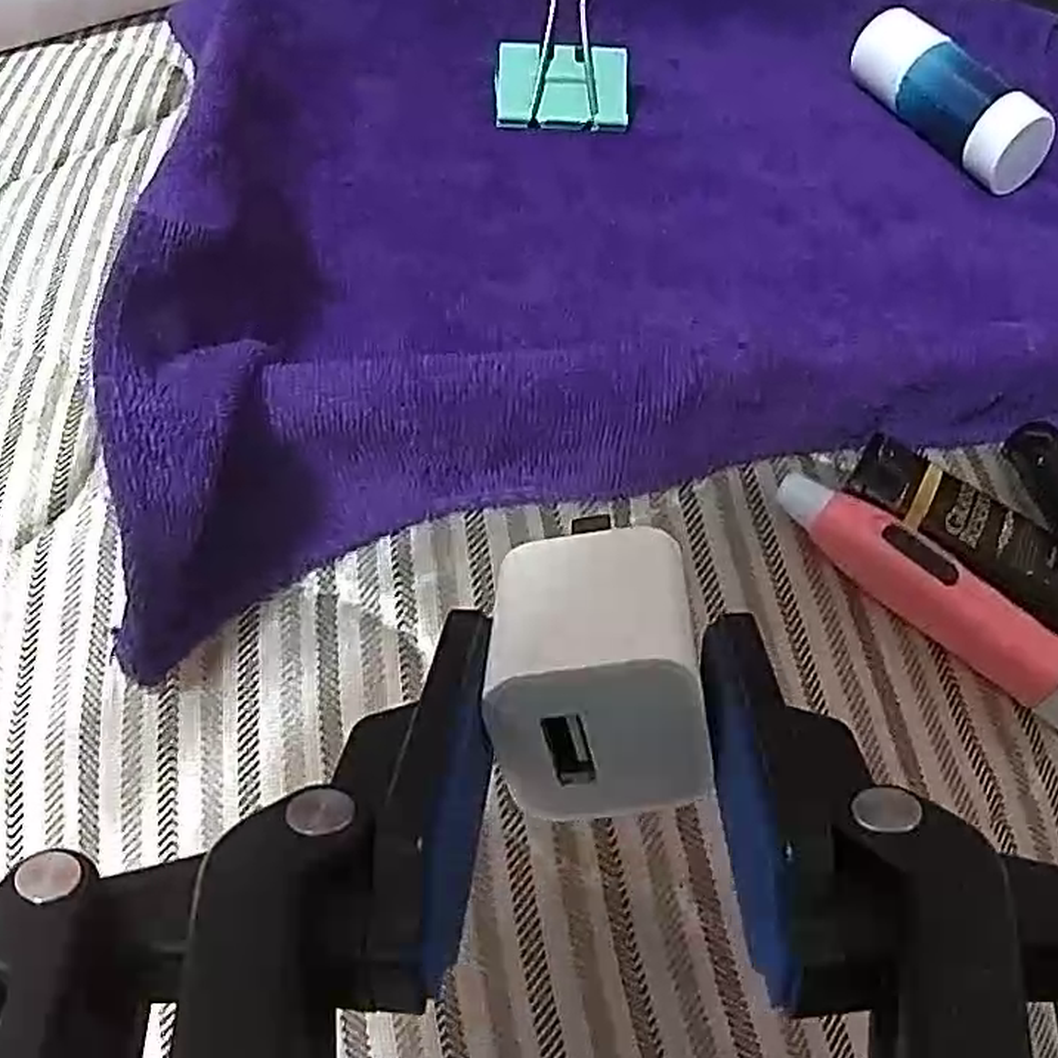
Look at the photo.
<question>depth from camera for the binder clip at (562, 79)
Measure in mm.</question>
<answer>Looks like 272 millimetres.</answer>
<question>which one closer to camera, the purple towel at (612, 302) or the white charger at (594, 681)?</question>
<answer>The nearer one is the white charger.</answer>
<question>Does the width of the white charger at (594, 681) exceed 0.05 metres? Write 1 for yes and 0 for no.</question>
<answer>0</answer>
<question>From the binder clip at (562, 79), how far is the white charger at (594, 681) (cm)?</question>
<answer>21.9 centimetres</answer>
